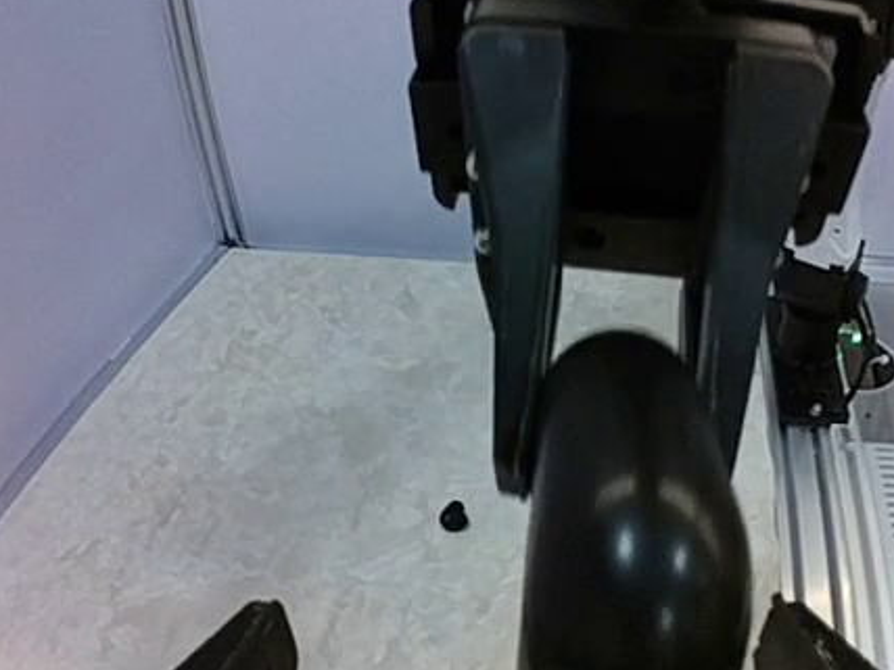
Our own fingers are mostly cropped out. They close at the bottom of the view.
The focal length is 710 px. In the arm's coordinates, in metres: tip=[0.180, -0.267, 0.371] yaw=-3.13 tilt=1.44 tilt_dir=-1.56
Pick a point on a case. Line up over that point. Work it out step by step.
Case: at (633, 564)
Going straight down, the gripper lands at: (524, 647)
Offset right in the image ≈ 0.011 m
Offset up in the image ≈ -0.013 m (as if seen from straight overhead; perspective puts the point's pixel above the landing spot)
Image right, in the arm's axes = (cos(yaw), sin(yaw)) = (cos(-3.13), sin(-3.13)) = (-1.000, -0.012)
Image up, in the arm's axes = (-sin(yaw), cos(yaw)) = (0.012, -1.000)
Move = offset right × image right + offset up × image up = 0.011 × (-1.000, -0.012) + (-0.013) × (0.012, -1.000) = (-0.011, 0.013) m
New position = tip + move = (0.180, -0.267) + (-0.011, 0.013) = (0.169, -0.254) m
Length of the move = √((-0.011)² + 0.013²) = 0.017 m
Already lined up (within 0.02 m)? 0.017 < 0.02, so yes
